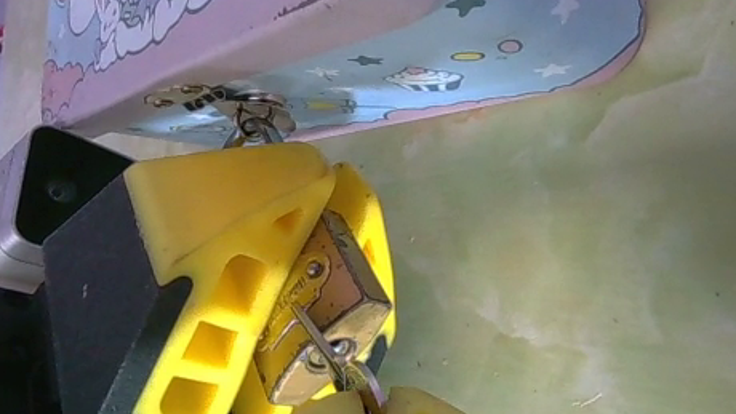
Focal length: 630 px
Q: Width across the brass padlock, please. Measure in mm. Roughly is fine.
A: 19 millimetres
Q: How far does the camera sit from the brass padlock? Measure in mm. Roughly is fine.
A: 113 millimetres
